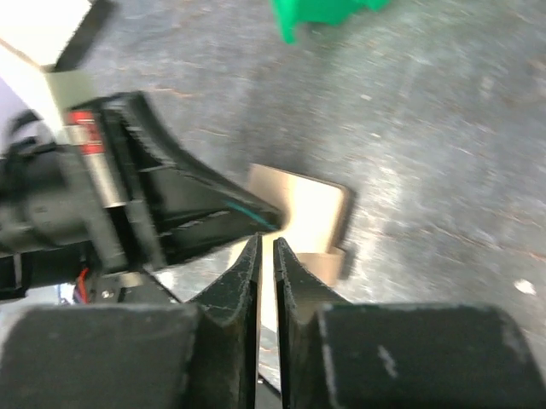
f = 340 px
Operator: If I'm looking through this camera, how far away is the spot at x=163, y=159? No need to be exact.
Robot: 7 inches.
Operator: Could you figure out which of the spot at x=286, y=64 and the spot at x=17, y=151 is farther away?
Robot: The spot at x=286, y=64.
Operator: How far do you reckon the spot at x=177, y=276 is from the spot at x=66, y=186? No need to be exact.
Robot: 7 inches.
